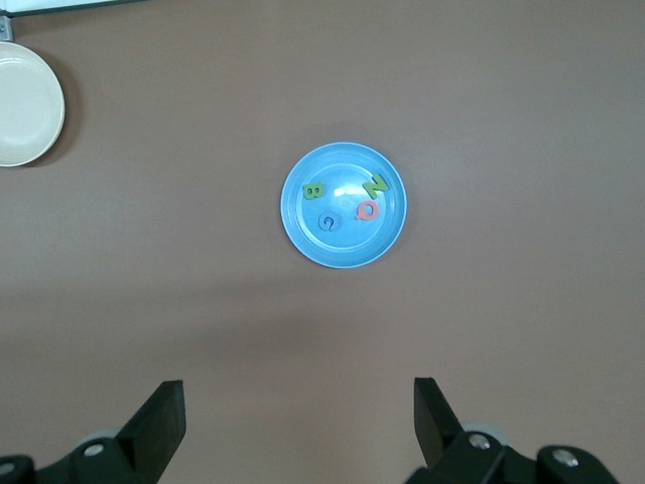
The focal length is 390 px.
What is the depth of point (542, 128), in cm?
61.3
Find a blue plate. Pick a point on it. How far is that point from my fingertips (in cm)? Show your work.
Where the fingertips would meet: pixel (299, 385), depth: about 16.4 cm
Blue plate: pixel (344, 204), depth: about 63.5 cm
Ahead = object depth - fingertip depth = 63.5 - 16.4 = 47.1 cm
Right of the fingertips: about 4.2 cm
Down from the fingertips: about -12.4 cm
Straight-line distance = sqrt(ahead^2 + right^2 + down^2) = sqrt(47.1^2 + 4.2^2 + (-12.4)^2) = 48.9 cm
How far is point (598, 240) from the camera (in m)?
0.619
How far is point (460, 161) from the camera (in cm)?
62.4
